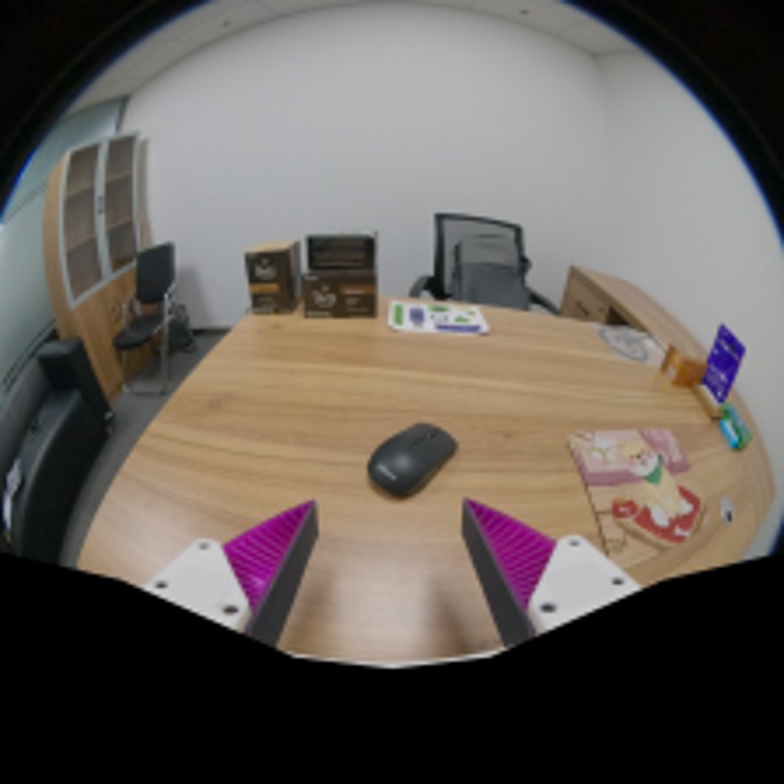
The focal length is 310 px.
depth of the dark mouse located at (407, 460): 30 centimeters.
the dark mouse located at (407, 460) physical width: 5 centimeters.
